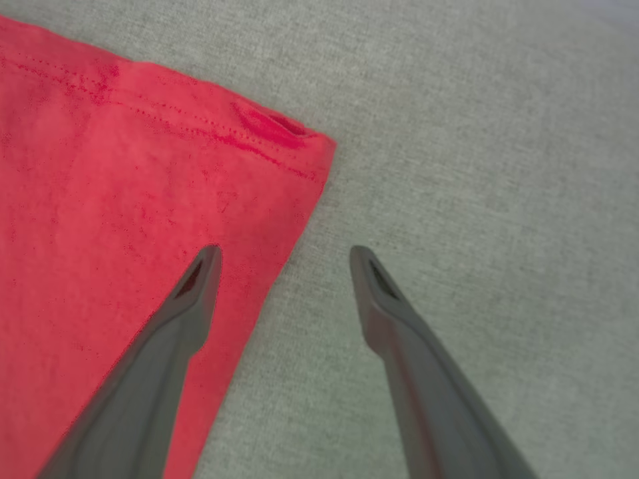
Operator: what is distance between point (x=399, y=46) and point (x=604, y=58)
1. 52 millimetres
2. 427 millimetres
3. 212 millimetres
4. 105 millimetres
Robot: 4. 105 millimetres
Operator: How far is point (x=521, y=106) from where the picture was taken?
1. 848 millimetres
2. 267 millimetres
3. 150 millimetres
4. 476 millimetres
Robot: 3. 150 millimetres
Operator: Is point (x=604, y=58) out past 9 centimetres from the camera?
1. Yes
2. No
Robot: 1. Yes
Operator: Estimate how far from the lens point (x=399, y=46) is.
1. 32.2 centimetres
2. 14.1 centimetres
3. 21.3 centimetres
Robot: 2. 14.1 centimetres
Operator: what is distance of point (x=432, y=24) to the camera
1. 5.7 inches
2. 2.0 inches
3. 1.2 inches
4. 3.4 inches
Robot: 1. 5.7 inches
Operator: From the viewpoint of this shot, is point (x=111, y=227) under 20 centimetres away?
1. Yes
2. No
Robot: 1. Yes
